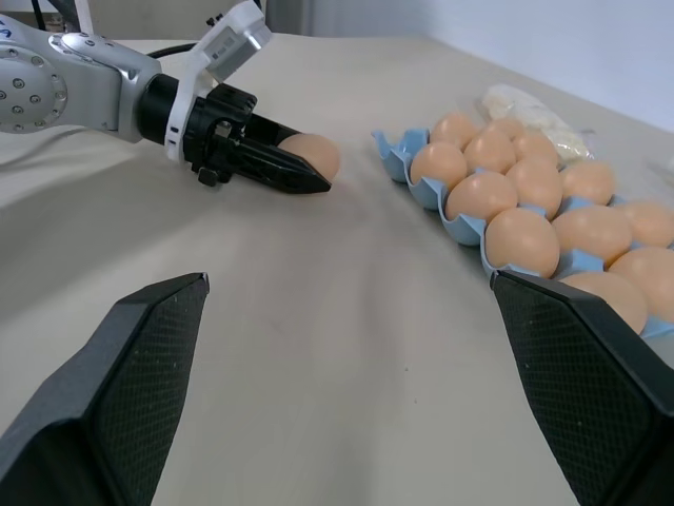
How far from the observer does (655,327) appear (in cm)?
21.6

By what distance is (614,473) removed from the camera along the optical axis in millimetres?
62

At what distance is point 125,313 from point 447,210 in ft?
0.810

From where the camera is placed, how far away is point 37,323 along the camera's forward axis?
0.196 m

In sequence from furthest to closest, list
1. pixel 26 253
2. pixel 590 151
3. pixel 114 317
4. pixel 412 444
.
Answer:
1. pixel 590 151
2. pixel 26 253
3. pixel 412 444
4. pixel 114 317

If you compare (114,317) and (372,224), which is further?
(372,224)

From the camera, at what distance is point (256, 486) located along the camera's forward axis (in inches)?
6.10

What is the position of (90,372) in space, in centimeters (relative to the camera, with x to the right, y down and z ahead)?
(-3.5, 1.7, 6.0)

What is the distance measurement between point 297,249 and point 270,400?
0.352ft

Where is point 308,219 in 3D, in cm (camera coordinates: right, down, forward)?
(-1.7, -2.3, 29.3)

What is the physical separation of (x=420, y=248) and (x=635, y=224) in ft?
0.562

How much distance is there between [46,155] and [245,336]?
0.237m

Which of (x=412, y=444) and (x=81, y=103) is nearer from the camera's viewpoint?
(x=412, y=444)

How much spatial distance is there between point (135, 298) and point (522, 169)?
0.930 feet

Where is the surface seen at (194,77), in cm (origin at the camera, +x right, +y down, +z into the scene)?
(-8.9, -11.4, 26.8)

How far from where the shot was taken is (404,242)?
0.287 meters

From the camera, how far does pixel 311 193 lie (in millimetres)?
308

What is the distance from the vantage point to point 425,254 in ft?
0.917

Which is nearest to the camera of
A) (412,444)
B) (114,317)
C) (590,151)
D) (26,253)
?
(114,317)

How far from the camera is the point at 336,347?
0.210m

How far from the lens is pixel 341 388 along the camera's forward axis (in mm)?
193

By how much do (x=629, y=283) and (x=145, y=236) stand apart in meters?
0.269

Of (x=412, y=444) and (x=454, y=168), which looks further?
(x=454, y=168)
